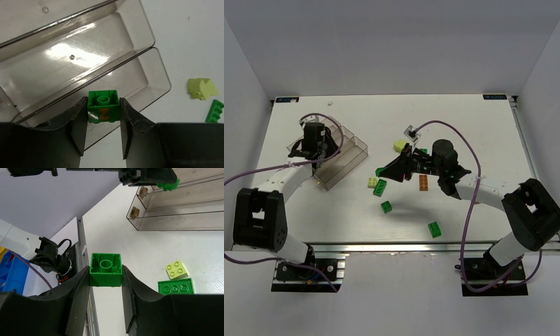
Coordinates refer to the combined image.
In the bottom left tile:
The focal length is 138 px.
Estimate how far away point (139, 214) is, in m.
0.40
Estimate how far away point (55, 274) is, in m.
0.57
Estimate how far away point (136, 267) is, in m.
0.35
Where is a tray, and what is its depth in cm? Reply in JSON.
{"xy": [182, 217], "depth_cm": 33.6}
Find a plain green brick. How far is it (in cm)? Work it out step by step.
Pixel: (106, 269)
Opposite edges: (106, 253), (106, 286)
Size in pixels = 286 - 253 = 33 px
Real size: about 3.5 cm
Depth = focal length * real size / size in pixels = 138 * 3.5 / 33 = 14.6 cm
